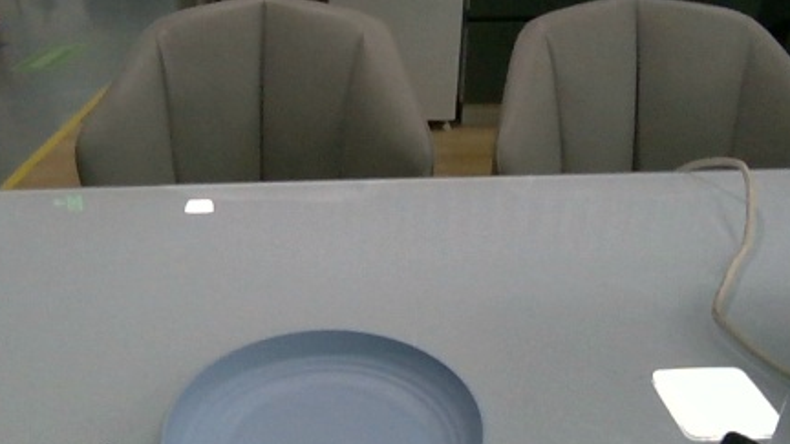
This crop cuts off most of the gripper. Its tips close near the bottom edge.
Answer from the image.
> Can you tell me the distance from the gripper's fingers to the plate located at (322, 435)? A rough figure will do.
I'd put it at 38 centimeters.
